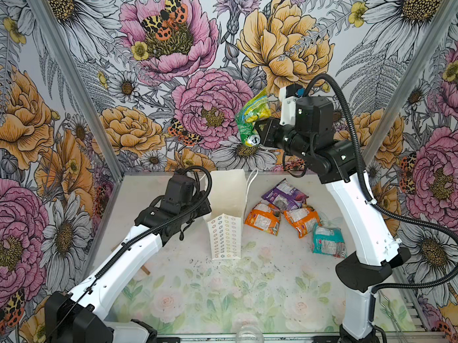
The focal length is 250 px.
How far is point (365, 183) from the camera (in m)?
0.47
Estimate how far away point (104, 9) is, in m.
0.76
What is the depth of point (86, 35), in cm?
81.1
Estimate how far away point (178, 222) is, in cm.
56.7
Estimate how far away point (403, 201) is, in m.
0.97
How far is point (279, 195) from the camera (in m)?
1.07
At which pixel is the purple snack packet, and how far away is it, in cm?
(285, 196), 105.4 cm
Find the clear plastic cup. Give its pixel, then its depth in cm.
(250, 340), 78.6 cm
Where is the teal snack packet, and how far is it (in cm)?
(324, 241), 95.0 cm
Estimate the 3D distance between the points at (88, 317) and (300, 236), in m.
0.79
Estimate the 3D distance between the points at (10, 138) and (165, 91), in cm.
51.0
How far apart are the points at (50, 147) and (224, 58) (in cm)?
64.2
